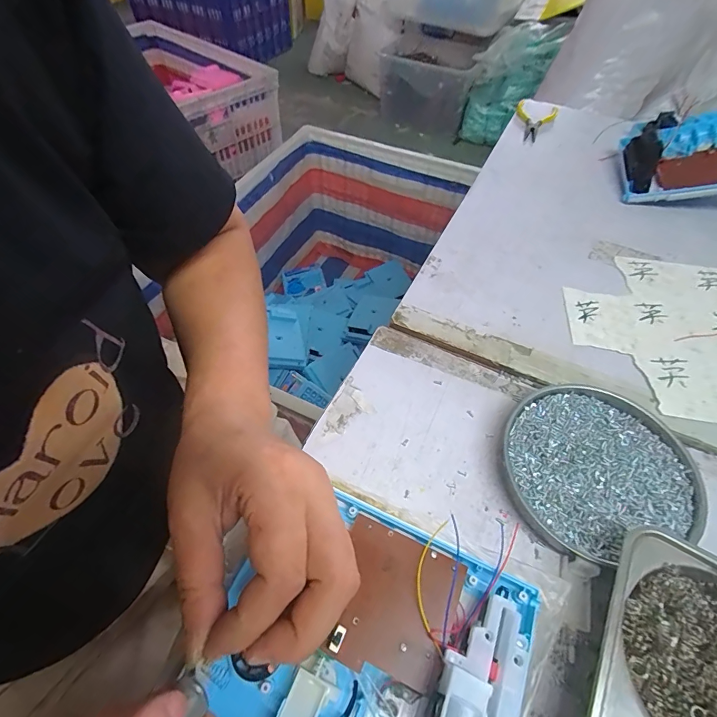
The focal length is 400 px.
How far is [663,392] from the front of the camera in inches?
13.99

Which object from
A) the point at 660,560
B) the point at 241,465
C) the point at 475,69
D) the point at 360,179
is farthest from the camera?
the point at 475,69

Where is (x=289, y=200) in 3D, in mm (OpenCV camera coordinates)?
(-231, -528, 1349)

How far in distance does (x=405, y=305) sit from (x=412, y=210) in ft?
2.884

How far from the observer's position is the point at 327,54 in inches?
91.22

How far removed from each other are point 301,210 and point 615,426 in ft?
4.069

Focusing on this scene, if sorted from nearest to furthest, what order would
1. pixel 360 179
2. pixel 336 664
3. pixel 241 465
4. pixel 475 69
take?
pixel 241 465
pixel 336 664
pixel 360 179
pixel 475 69

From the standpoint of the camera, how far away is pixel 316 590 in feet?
0.529

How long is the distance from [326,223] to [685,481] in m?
1.262

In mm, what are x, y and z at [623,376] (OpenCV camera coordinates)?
(237, 16, 362)

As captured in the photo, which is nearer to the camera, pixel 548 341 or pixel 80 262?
pixel 80 262

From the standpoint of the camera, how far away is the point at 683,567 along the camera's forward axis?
245mm

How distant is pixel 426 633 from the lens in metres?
0.224

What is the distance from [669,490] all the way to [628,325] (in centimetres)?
17.4

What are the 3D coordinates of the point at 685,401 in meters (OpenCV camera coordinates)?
(0.281, 0.037, 0.348)

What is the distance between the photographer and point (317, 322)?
106.8 cm

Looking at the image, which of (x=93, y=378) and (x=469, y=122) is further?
(x=469, y=122)

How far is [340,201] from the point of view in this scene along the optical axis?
1300mm

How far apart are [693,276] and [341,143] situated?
971 mm

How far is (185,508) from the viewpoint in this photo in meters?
0.182

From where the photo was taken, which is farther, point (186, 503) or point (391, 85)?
point (391, 85)

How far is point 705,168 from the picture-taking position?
52.8 cm

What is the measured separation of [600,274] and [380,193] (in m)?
0.873
